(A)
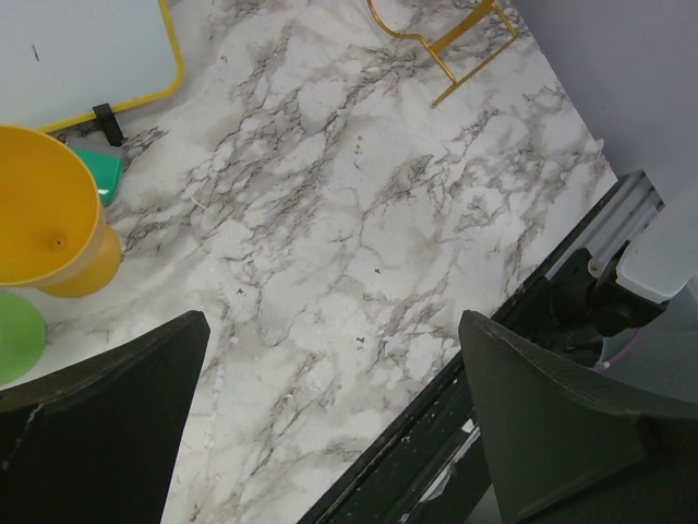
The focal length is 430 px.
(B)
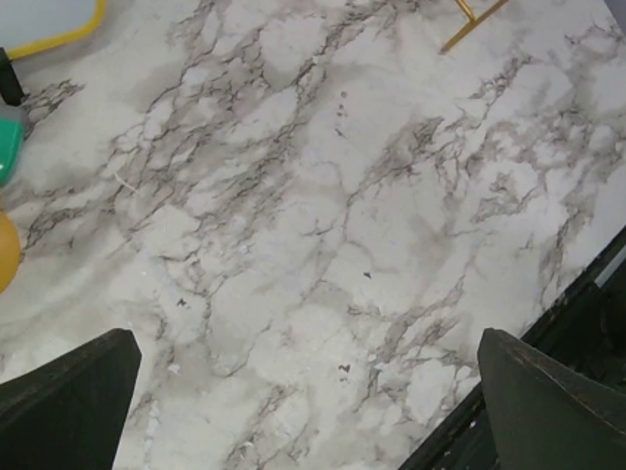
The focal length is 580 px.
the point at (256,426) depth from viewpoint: 42 cm
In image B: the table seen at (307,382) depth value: 44 cm
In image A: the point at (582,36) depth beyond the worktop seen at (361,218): 16 cm
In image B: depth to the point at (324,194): 48 cm
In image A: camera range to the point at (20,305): 34 cm
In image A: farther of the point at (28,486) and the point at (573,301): The point at (573,301)
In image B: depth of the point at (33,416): 10 cm
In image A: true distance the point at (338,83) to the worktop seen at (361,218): 16 cm
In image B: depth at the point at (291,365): 44 cm
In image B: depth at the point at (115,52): 44 cm
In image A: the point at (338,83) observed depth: 50 cm
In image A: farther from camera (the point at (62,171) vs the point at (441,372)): The point at (441,372)
